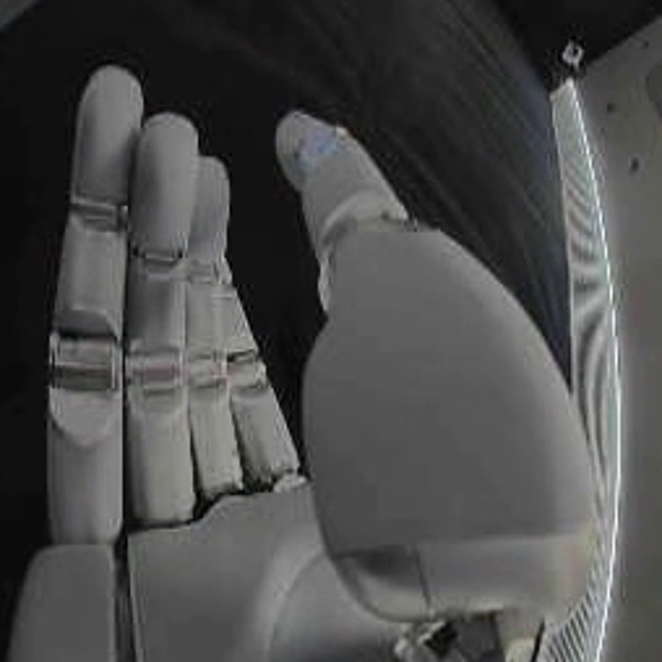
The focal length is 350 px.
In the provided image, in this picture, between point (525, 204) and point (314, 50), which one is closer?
point (314, 50)

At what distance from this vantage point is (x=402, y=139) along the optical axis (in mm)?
1025

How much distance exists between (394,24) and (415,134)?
413mm

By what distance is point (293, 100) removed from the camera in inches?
31.14

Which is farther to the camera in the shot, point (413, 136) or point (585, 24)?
point (585, 24)

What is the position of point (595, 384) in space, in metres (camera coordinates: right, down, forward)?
(1.318, 0.243, 1.485)

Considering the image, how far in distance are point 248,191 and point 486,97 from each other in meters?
1.399

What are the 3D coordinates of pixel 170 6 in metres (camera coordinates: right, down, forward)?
(-0.362, -0.591, 0.609)

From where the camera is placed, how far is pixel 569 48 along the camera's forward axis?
2000 mm

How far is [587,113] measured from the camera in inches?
76.03

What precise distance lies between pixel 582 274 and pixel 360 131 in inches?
60.57

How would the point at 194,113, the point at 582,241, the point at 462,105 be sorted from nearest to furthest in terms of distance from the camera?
the point at 194,113 < the point at 462,105 < the point at 582,241

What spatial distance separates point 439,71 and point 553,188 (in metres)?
1.127

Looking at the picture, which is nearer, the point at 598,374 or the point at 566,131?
the point at 598,374

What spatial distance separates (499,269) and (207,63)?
1113 millimetres

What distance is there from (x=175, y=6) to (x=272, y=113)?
1.044 feet

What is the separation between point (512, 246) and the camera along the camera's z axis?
1.358 meters

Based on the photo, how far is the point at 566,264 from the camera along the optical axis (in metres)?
1.762

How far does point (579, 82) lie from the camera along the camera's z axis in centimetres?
205.8

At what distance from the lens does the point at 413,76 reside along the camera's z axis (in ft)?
3.684

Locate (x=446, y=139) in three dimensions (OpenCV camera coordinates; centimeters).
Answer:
(43.7, -55.7, 118.4)

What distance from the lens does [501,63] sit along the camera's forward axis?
1.733 meters

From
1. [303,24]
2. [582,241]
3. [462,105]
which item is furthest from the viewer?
[582,241]
